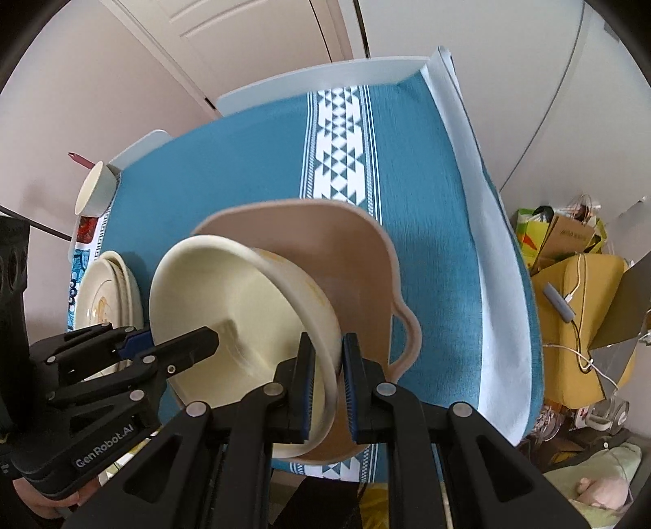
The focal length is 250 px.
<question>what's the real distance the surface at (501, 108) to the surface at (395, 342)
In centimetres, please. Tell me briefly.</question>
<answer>Close to 49.8 cm.</answer>
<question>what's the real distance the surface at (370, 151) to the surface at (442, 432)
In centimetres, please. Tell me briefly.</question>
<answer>Close to 21.8 cm.</answer>
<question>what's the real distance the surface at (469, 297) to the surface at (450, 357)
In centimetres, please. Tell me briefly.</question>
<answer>Close to 4.5 cm.</answer>
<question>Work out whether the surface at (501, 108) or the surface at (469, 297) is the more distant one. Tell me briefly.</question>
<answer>The surface at (501, 108), I'd say.</answer>
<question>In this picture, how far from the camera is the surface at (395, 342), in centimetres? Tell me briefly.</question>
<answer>About 17.0 cm.</answer>
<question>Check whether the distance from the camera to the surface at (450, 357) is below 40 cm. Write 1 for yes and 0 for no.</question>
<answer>1</answer>
